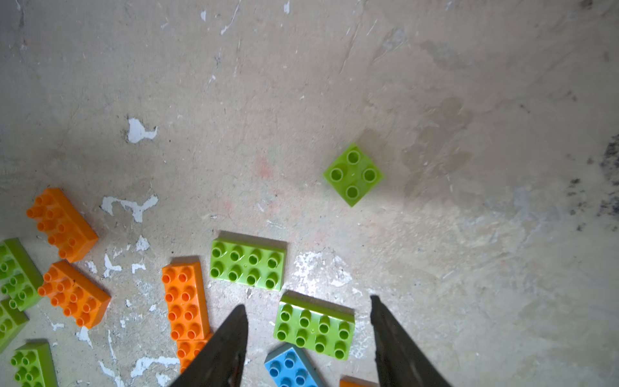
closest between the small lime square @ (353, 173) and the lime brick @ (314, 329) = small lime square
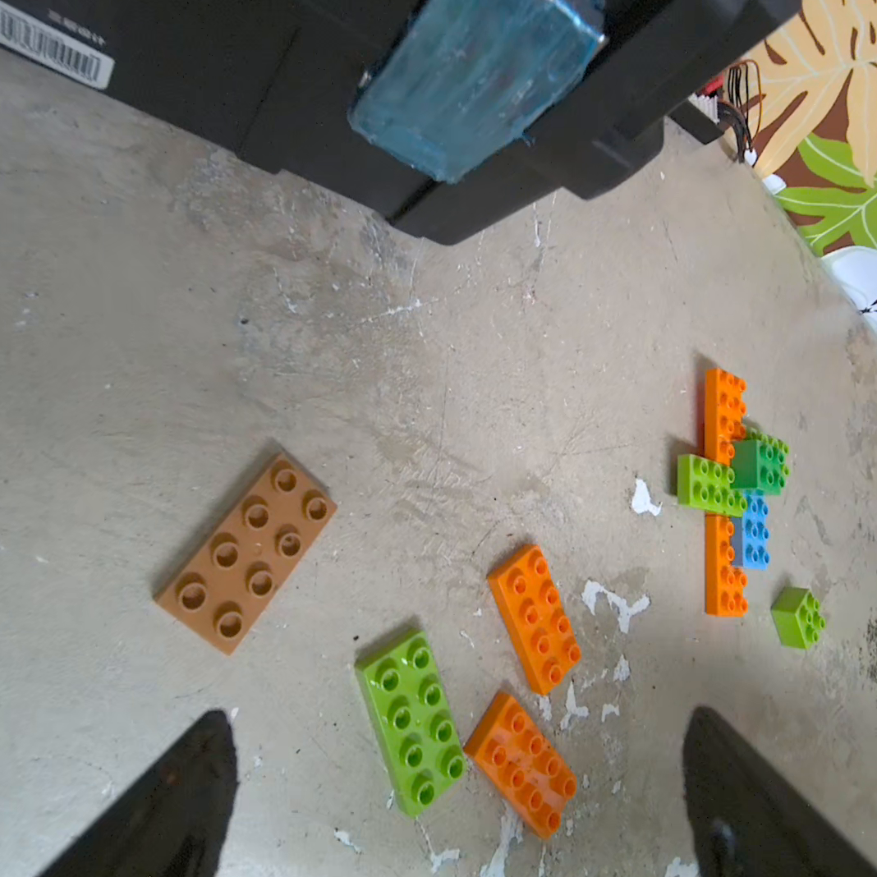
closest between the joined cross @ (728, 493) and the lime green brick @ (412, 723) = lime green brick
